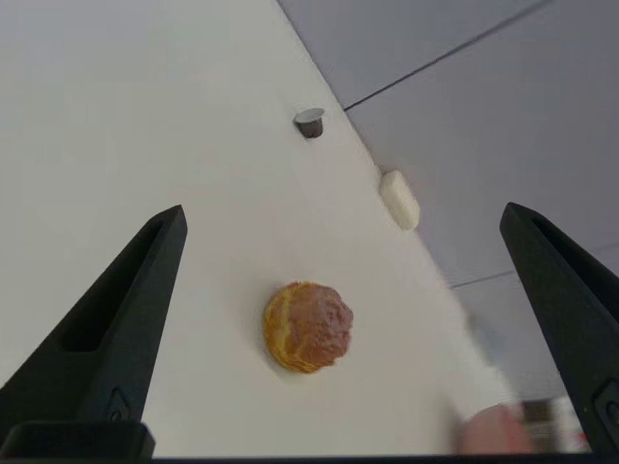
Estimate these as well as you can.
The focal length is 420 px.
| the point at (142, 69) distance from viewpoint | 12.9 in |
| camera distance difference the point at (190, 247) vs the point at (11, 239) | 3.8 in |
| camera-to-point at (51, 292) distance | 8.6 in |
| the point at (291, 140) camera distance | 19.1 in |
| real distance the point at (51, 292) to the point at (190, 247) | 4.0 in |
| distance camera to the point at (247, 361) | 12.4 in |
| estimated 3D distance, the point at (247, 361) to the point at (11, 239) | 6.9 in |
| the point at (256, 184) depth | 15.8 in |
